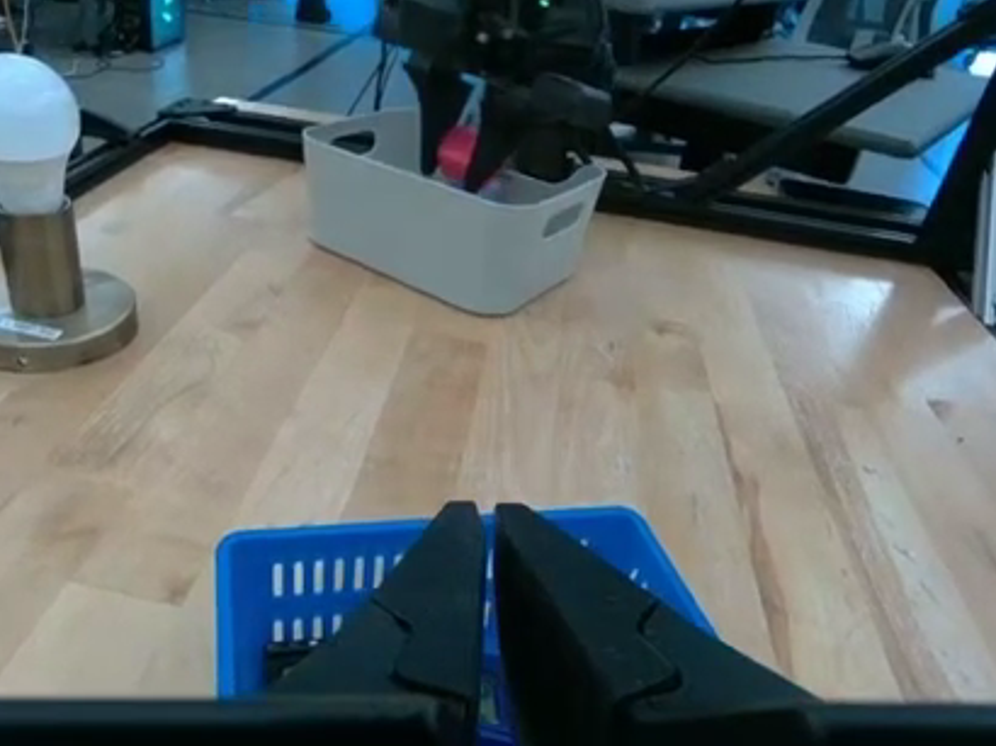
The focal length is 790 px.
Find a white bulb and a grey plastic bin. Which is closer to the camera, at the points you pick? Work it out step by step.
White bulb: pixel (10, 103), depth ~ 38.2 cm
Grey plastic bin: pixel (482, 251), depth ~ 51.0 cm
Depths: 38.2 < 51.0
Closer to the camera: white bulb
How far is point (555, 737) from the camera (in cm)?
7.7
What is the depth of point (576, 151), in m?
0.62
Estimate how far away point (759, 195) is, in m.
0.78
